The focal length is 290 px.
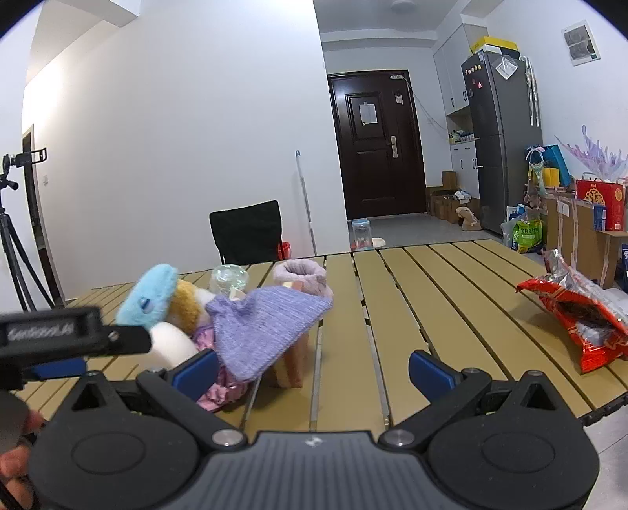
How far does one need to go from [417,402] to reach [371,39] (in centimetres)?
445.8

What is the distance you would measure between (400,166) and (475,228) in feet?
5.11

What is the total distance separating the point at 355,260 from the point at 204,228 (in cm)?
156.1

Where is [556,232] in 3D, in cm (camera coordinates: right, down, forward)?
(157.4, -33.5, 140.0)

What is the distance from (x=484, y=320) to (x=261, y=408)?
0.888 ft

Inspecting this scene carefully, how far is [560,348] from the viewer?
0.731ft

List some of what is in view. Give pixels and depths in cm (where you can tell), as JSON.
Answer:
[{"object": "white roll", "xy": [173, 345], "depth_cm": 21.4}, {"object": "black chair", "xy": [247, 231], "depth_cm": 137.4}, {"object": "torn red snack bag", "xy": [581, 317]}, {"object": "fuzzy pink slipper", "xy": [302, 278], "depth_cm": 40.0}, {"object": "purple cloth", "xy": [262, 325], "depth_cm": 23.4}, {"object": "clear bottle", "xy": [230, 278]}]

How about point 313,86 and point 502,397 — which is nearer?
point 502,397

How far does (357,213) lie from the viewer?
4.01 metres

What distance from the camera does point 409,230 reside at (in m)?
3.11

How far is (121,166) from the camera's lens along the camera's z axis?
1.73 meters

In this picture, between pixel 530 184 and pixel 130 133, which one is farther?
pixel 530 184

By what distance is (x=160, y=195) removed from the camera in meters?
1.80

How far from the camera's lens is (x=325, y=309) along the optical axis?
0.785 feet

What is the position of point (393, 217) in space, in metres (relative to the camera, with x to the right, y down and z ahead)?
(1.089, -0.922, 3.926)

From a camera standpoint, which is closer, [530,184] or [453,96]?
[530,184]

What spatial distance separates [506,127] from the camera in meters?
1.87

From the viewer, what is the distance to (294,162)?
169.6 cm
